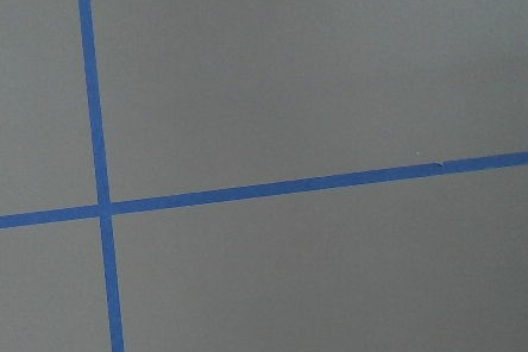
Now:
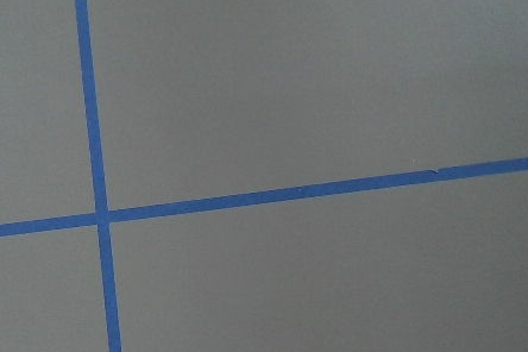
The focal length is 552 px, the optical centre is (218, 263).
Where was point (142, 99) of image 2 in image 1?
[144, 90]
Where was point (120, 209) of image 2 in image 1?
[123, 201]
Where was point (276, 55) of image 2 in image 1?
[280, 46]
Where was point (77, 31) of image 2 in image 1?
[80, 21]
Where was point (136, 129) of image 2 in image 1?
[138, 120]
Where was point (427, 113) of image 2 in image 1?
[433, 105]
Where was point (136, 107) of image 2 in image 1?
[138, 98]
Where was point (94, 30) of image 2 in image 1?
[97, 20]
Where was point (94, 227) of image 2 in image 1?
[96, 219]
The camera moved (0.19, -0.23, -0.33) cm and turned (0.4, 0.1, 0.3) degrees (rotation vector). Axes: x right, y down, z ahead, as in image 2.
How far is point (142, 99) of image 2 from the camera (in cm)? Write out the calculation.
In image 1: (144, 90)
Lens distortion: small
With the camera's turn undone = (144, 90) rotated by (-0.4, -0.1, -0.3) degrees = (142, 95)
Disparity in y = 95 − 99 = -4 px, too small to triangulate
Estimated depth ≈ 44.8 cm
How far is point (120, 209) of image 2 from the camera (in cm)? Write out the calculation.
In image 1: (123, 201)
Lens distortion: small
With the camera's turn undone = (123, 201) rotated by (-0.4, -0.1, -0.3) degrees = (122, 205)
Disparity in y = 205 − 209 = -4 px, too small to triangulate
Estimated depth ≈ 44.4 cm
